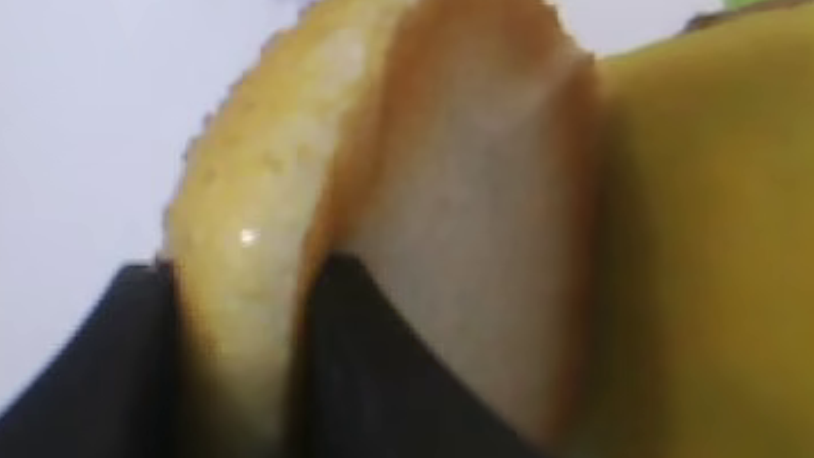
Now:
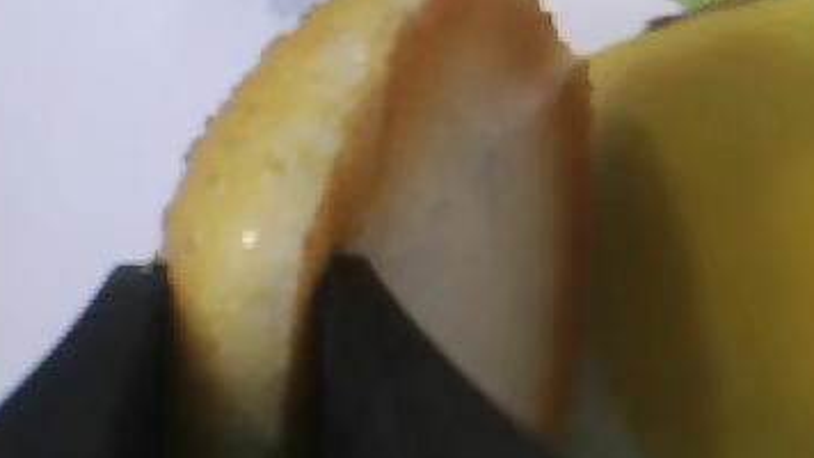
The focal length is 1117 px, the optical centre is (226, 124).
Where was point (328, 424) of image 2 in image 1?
on the gripper
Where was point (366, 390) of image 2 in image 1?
on the gripper
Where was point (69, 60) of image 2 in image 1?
[49, 37]
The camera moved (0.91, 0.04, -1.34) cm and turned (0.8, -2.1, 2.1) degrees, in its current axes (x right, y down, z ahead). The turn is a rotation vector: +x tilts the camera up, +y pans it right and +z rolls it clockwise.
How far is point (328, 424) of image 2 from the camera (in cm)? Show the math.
In image 1: it moves with the camera, so can't triangulate
Depth by eye ≈ 10.3 cm
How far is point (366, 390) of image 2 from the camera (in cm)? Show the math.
In image 1: it moves with the camera, so can't triangulate
Depth by eye ≈ 8.9 cm
